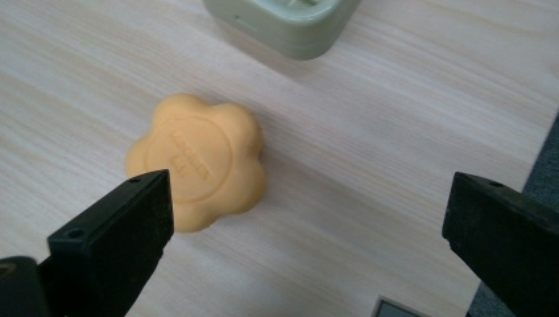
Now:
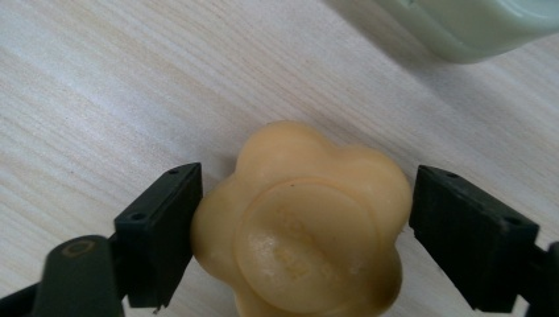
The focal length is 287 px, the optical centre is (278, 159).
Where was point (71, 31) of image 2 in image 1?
[72, 72]
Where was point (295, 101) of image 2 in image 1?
[204, 95]
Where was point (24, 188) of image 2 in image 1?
[33, 172]
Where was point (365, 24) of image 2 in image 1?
[242, 46]
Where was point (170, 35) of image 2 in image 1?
[128, 67]
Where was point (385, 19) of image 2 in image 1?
[253, 41]
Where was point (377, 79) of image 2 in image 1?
[254, 76]
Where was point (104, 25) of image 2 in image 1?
[91, 66]
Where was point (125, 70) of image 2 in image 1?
[102, 90]
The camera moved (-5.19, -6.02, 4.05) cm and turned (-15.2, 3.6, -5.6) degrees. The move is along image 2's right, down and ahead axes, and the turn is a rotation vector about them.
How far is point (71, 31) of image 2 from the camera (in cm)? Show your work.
Match in image 1: (72, 72)
Lens distortion: small
Without the rotation = (72, 72) rotated by (15.2, -3.6, 5.6) degrees = (26, -55)
Parallax in y = -55 - 31 = -86 px
Pixels from centre = -55 - 159 = -214 px
Depth = (focal length * move down - pixels from centre * move ahead) / parallax = (287 * (-6.02) - (-214) * 4.05) / (-86) = (-1727.74 - (-866.7)) / (-86) = -861.04 / (-86) = 10.0 cm
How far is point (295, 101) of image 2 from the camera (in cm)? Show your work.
Match in image 1: (204, 95)
Lens distortion: small
Without the rotation = (204, 95) rotated by (15.2, -3.6, 5.6) degrees = (187, -3)
Parallax in x = 187 - 295 = -108 px
Pixels from centre = 187 - 278 = -91 px
Depth = (focal length * move right - pixels from centre * move ahead) / parallax = (287 * (-5.19) - (-91) * 4.05) / (-108) = (-1489.53 - (-368.55)) / (-108) = -1120.98 / (-108) = 10.4 cm
